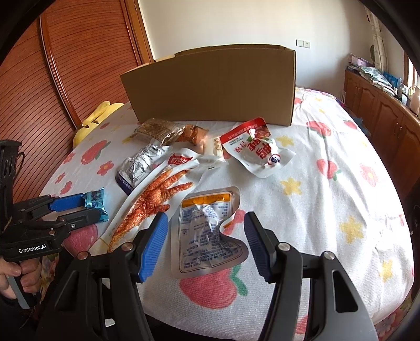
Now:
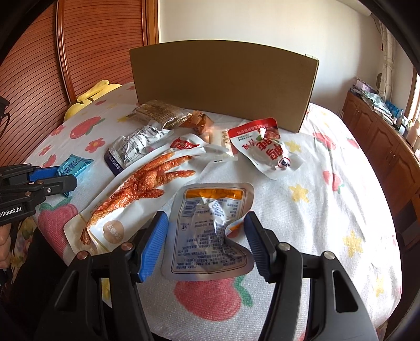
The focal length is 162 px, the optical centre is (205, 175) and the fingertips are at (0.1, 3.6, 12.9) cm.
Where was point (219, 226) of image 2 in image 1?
[214, 225]
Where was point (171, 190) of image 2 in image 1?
[175, 203]
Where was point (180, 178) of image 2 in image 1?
[181, 191]
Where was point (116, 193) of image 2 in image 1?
[129, 215]
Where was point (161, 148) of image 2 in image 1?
[161, 166]
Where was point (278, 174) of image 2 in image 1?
[267, 172]
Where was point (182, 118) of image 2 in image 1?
[179, 132]
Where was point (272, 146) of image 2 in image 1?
[261, 146]
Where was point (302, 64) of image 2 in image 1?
[280, 59]
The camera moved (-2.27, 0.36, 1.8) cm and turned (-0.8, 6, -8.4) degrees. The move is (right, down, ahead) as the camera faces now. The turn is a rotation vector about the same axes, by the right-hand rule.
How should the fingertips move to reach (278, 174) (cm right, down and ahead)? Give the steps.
Match in image 1: (267, 172)
Lens distortion: small
Corrected for the turn = (267, 172) rotated by (0.8, -6, 8.4) degrees = (248, 177)
Disparity in x = 248 - 278 = -30 px
Pixels from centre = 248 - 205 = 43 px
Depth = (focal length * move right - pixels from centre * move ahead) / disparity = (162 * (-2.27) - 43 * 1.8) / (-30) = (-367.74 - 77.4) / (-30) = -445.14 / (-30) = 14.8 cm
Right of the camera ~ 7.1 cm
Down from the camera ~ -0.1 cm
From the fingertips = (right, down, depth) - fingertips = (7.1, -0.1, 14.8) - (0.1, 3.6, 12.9) = (7.0, -3.7, 1.9) cm
If I closed now, would that point be between the fingertips? no
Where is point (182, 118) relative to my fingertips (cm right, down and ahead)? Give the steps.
Match in image 1: (179, 132)
Lens distortion: small
Corrected for the turn = (179, 132) rotated by (0.8, -6, 8.4) degrees = (168, 124)
Disparity in x = 168 - 182 = -14 px
Pixels from centre = 168 - 205 = -37 px
Depth = (focal length * move right - pixels from centre * move ahead) / disparity = (162 * (-2.27) - (-37) * 1.8) / (-14) = (-367.74 - (-66.6)) / (-14) = -301.14 / (-14) = 21.5 cm
Right of the camera ~ -3.2 cm
Down from the camera ~ -7.9 cm
From the fingertips = (right, down, depth) - fingertips = (-3.2, -7.9, 21.5) - (0.1, 3.6, 12.9) = (-3.3, -11.5, 8.6) cm
If I closed now, would that point be between the fingertips? no
